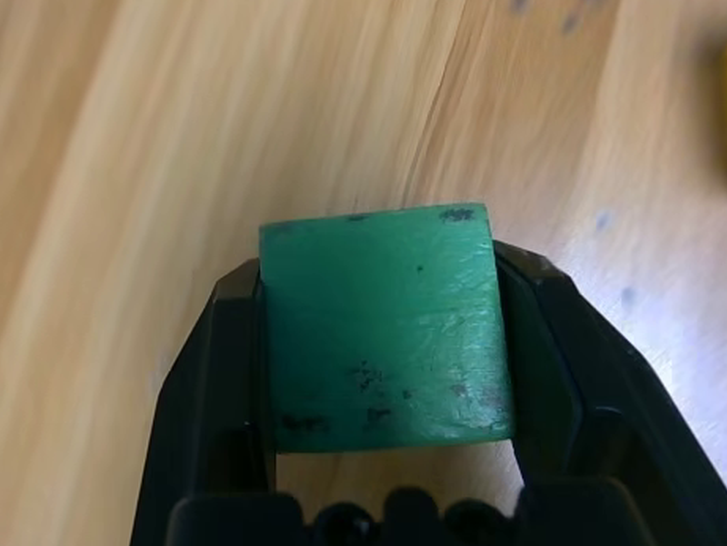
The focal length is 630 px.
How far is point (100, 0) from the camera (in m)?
0.200
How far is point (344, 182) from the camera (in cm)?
17.2
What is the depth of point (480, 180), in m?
0.165
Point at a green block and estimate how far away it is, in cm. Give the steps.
Location: (382, 300)
Edge pixels: (373, 214), (396, 445)
Size in pixels = sqrt((396 - 373)^2 + (445 - 214)^2) = 232 px
Actual size ≈ 3.9 cm
Depth = focal length * actual size / size in pixels = 630 * 3.9 / 232 = 10.6 cm
